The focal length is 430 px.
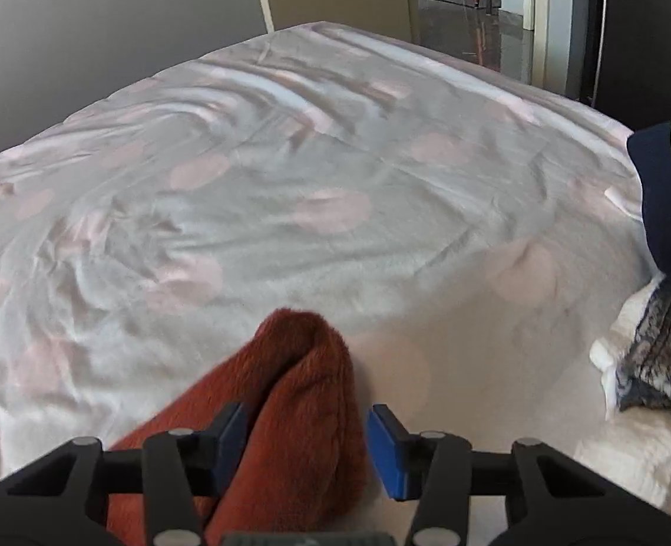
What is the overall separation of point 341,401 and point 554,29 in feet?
5.29

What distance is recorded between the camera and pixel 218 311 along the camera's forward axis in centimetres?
34.1

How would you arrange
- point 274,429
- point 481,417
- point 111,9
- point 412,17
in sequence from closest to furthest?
point 274,429
point 481,417
point 111,9
point 412,17

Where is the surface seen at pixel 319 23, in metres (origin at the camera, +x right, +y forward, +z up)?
(-0.030, 0.938, 0.600)

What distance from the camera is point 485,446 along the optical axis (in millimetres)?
244

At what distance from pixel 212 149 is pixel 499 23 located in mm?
2876

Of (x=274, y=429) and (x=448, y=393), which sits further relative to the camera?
(x=448, y=393)

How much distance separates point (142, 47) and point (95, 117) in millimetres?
866

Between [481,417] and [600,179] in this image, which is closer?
[481,417]

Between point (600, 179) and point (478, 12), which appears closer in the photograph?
point (600, 179)

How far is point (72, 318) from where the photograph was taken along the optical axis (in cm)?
35.5

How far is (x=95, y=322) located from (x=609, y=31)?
1637 mm

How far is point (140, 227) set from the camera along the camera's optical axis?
0.43 metres

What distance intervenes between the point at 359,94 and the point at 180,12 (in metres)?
1.21

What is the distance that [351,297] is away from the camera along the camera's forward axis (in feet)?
1.10

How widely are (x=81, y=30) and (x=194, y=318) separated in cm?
149.6

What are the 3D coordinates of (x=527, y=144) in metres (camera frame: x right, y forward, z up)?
(0.224, 0.465, 0.152)

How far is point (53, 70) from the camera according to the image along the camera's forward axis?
4.054 ft

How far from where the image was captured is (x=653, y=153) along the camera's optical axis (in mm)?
248

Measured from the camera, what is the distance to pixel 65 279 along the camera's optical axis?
39.7 cm

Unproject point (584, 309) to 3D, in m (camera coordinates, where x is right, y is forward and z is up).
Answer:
(0.195, 0.305, -0.025)

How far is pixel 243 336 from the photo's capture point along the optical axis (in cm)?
32.2

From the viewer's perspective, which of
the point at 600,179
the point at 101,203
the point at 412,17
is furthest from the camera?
the point at 412,17
